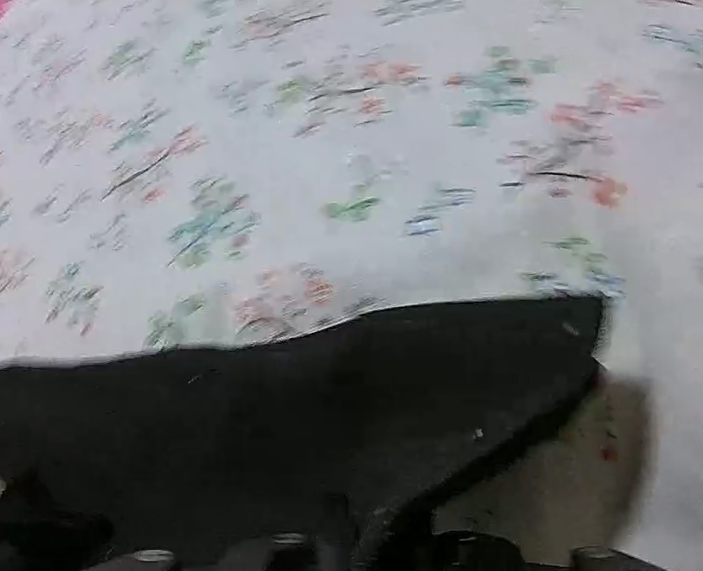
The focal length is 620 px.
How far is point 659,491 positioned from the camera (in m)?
0.145

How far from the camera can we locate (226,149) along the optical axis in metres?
0.303

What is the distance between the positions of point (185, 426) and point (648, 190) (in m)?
0.166

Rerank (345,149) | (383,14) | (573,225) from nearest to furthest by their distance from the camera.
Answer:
(573,225) → (345,149) → (383,14)

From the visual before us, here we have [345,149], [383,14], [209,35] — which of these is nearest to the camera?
[345,149]

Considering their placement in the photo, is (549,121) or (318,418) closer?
(318,418)

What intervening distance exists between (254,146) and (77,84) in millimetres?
233

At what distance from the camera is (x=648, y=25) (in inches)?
8.78

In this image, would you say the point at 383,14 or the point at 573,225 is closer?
the point at 573,225

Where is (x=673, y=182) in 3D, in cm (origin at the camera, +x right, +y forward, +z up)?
(10.2, 18.0, 3.5)

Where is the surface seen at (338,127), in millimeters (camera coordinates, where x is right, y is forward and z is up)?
(-6, 272, 70)

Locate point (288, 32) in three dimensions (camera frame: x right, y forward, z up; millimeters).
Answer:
(-36, 334, 144)

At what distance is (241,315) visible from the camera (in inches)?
9.44

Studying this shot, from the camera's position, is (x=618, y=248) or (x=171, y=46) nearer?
(x=618, y=248)

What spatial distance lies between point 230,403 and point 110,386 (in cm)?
8.0

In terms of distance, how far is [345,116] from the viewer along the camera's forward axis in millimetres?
273

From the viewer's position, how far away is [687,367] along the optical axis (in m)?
0.156

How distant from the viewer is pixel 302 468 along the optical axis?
6.67 inches

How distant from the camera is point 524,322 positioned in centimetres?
15.8

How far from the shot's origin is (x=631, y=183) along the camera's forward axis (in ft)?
0.616

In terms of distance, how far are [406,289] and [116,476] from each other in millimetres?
119

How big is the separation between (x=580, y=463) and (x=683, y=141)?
0.113m

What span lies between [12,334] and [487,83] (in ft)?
0.900
